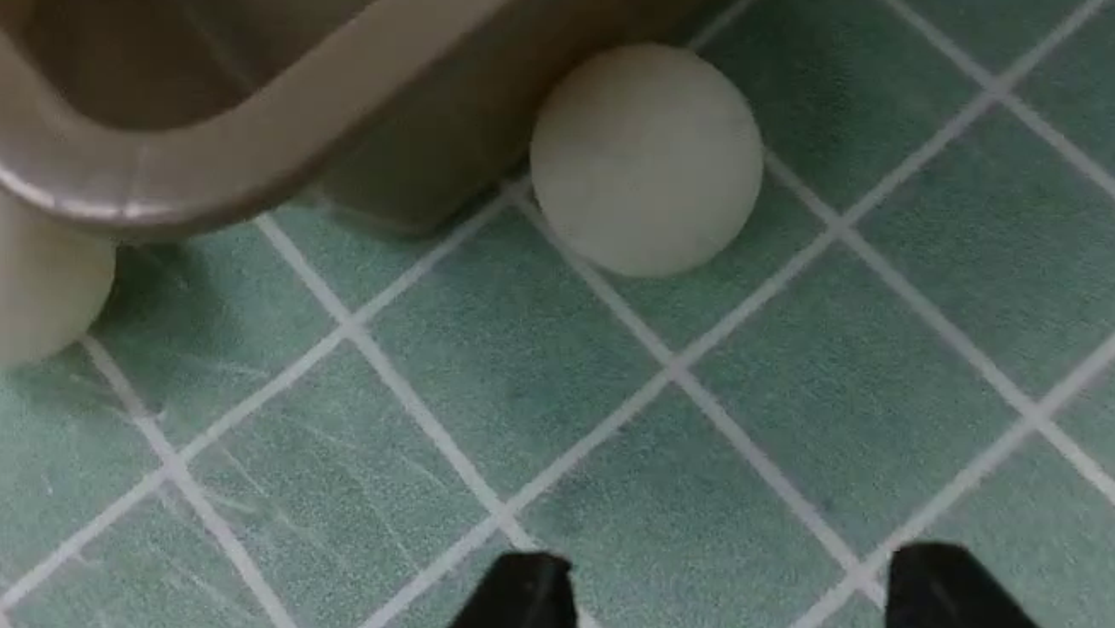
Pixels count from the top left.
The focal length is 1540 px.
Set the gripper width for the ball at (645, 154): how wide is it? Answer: 4.0 cm
